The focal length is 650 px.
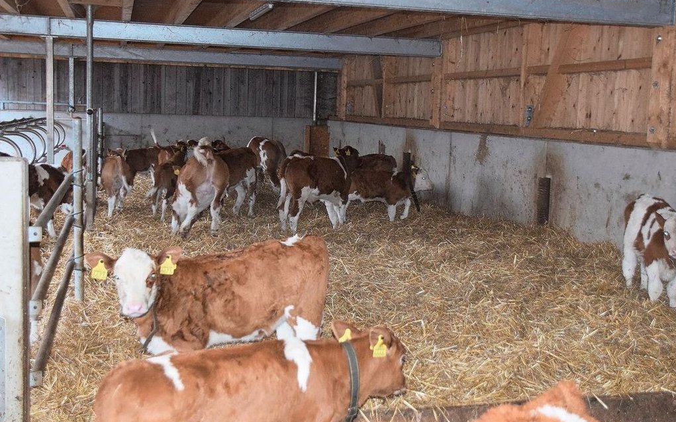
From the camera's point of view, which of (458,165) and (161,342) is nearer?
(161,342)

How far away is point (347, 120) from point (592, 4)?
13462 millimetres

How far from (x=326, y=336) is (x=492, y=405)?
1.94 m

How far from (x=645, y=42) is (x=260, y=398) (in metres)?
7.23

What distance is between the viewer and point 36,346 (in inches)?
210

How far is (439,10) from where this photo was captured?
226 inches

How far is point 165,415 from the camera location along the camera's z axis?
324cm

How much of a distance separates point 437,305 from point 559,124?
15.4ft

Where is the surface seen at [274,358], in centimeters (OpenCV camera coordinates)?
(-35, 82, 368)

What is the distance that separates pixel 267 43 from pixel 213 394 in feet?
25.4

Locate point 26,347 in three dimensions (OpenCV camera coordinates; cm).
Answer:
(-157, 69, 337)

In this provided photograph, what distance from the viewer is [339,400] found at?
3834mm

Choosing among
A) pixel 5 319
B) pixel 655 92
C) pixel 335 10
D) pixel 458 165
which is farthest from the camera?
pixel 458 165

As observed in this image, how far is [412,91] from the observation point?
15.2 m

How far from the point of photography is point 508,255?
8.52m

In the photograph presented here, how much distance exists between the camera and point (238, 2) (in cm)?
952

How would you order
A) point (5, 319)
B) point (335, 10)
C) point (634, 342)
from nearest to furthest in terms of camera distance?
point (5, 319)
point (634, 342)
point (335, 10)

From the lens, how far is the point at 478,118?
12.3 metres

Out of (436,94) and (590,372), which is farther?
(436,94)

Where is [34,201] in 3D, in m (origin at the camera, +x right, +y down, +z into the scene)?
(-4.48, -0.15, 9.81)

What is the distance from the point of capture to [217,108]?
73.0 feet

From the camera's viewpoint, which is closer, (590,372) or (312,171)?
(590,372)

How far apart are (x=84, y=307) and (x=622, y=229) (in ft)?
21.4
